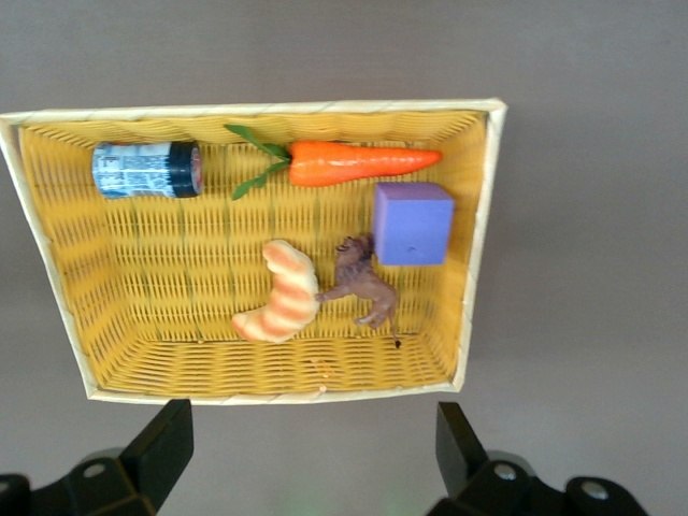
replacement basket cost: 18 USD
Operator: Tell me the distance between the yellow basket near (478, 247) and the surface at (324, 350). Tell me briefly.
Robot: My estimate is 0.205 m.
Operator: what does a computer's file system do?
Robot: It organizes how files are stored and found on a drive.
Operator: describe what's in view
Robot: A yellow woven basket on a grey surface holds a toy carrot, a purple block, a croissant, a brown animal figurine and a small black-lidded container, with black gripper fingers at the bottom edge.
Operator: From where this photo was taken, how far away is the yellow basket near (478, 247)? Tell me briefly.
Robot: Close to 0.376 m.
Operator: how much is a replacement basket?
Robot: A replacement basket costs 18 USD.
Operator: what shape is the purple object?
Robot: a cube-like block
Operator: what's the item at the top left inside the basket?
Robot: a small bottle or jar with a black lid
